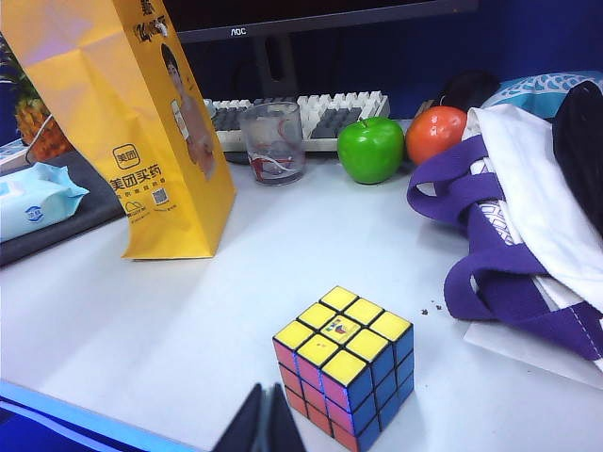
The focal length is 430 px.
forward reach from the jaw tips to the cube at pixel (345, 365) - 3.5 inches
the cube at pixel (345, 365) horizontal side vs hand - right
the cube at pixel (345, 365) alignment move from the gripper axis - right by 1.1 inches, down by 3.8 inches
